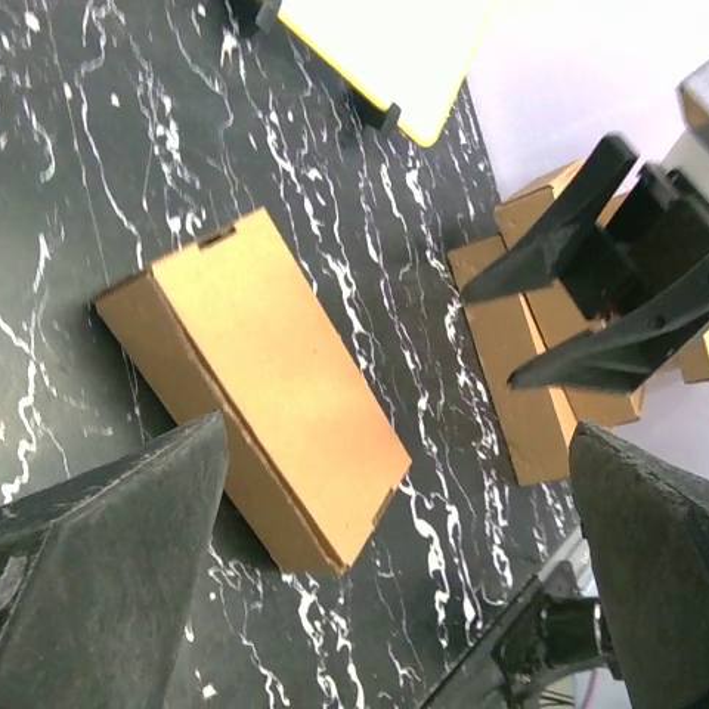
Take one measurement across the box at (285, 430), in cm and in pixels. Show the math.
Real size ≈ 17.9 cm
Opposite edges: (176, 252), (359, 550)
Apparent size = √((359 − 176)² + (550 − 252)²) = 350 px
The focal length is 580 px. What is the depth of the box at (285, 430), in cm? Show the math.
Depth = focal length × real size ÷ apparent size = 580 × 17.9 ÷ 350 = 29.7 cm
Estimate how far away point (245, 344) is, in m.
0.285
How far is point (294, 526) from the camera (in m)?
0.296
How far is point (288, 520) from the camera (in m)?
0.294
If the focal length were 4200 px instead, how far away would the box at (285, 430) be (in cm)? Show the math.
Depth = focal length × real size ÷ apparent size = 4200 × 17.9 ÷ 350 = 214.8 cm
